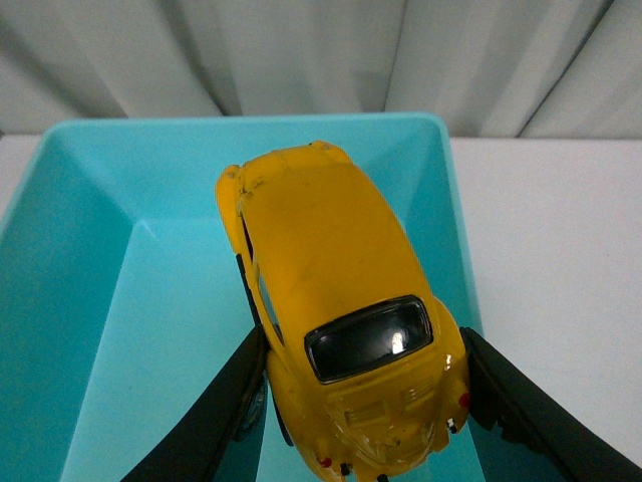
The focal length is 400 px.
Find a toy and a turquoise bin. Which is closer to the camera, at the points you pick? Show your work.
Toy: at (368, 369), depth ~ 7.6 cm
Turquoise bin: at (125, 311), depth ~ 28.9 cm
Depths: 7.6 < 28.9
Closer to the camera: toy
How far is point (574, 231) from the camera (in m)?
0.313
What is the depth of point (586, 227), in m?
0.314
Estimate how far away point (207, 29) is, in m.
0.275
